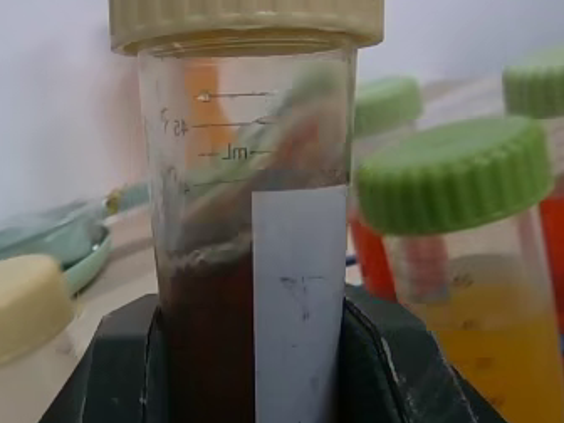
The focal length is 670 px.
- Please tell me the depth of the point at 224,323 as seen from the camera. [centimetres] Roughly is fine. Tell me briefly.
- Maybe 7 cm.
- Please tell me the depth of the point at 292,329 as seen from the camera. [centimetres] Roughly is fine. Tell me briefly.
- Maybe 7 cm.
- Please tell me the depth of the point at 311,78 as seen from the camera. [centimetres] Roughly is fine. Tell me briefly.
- Maybe 7 cm.
